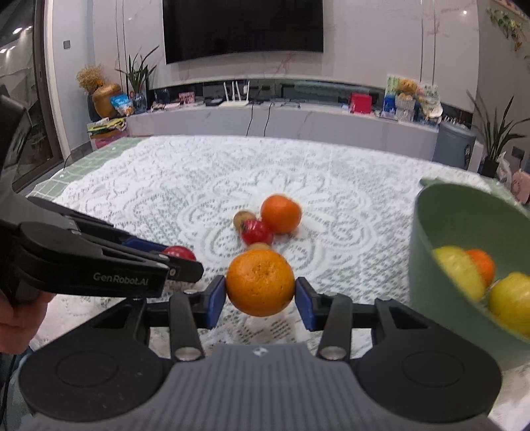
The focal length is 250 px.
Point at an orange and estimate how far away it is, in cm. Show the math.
Location: (260, 278)
Opposite edges: (260, 249), (260, 316)
Apparent span = 316 - 249 = 67 px
Physical span ≈ 4.0 cm
Depth = focal length · physical span / apparent span = 250 · 4.0 / 67 = 14.9 cm
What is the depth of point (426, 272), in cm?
13.2
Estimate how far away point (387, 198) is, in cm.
33.7
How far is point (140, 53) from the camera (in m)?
1.666
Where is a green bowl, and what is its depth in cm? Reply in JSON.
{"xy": [451, 214], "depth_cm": 20.9}
